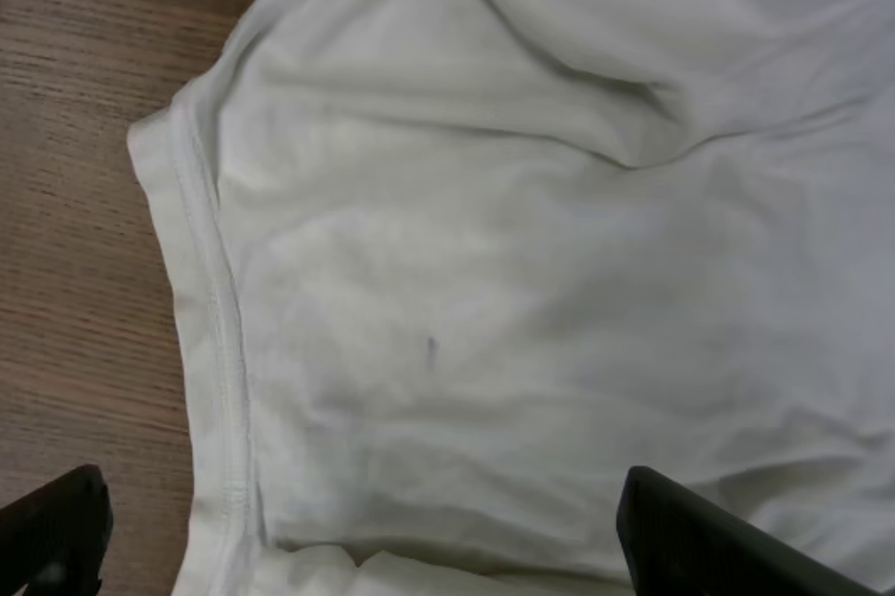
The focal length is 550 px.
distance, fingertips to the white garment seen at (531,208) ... 12.4 cm
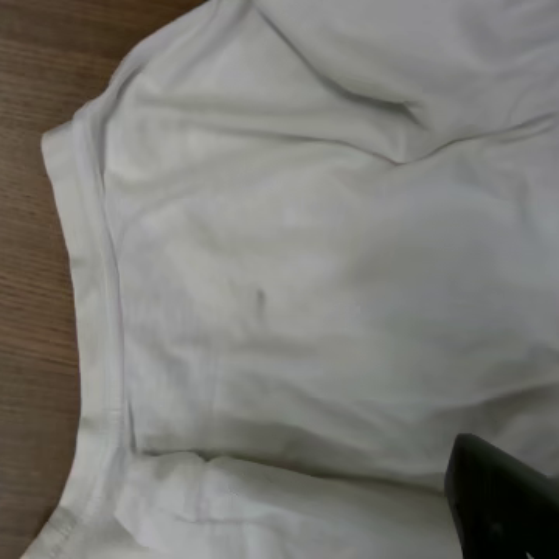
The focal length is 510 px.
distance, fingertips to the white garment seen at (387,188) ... 17.7 cm
